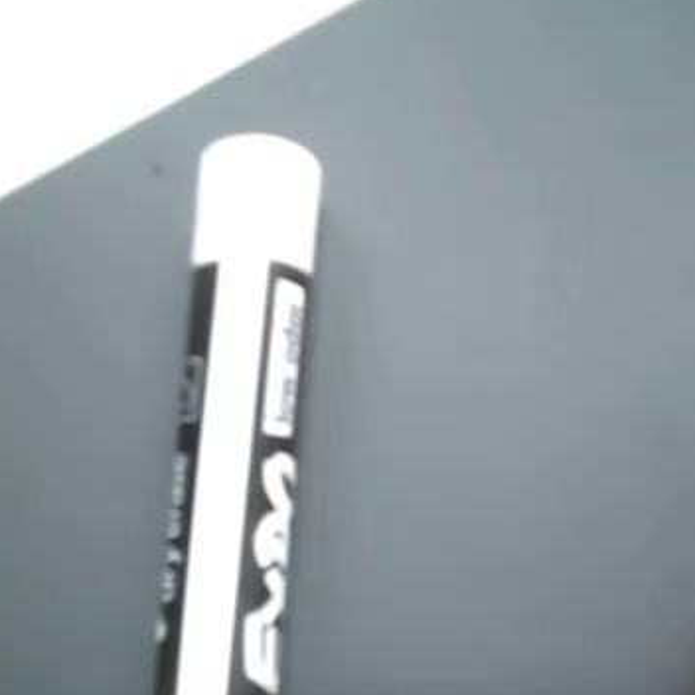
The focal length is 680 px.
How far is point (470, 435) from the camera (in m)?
0.106
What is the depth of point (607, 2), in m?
0.107
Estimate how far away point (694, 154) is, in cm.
10.0
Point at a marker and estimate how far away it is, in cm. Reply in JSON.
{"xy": [230, 524], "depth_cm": 9.2}
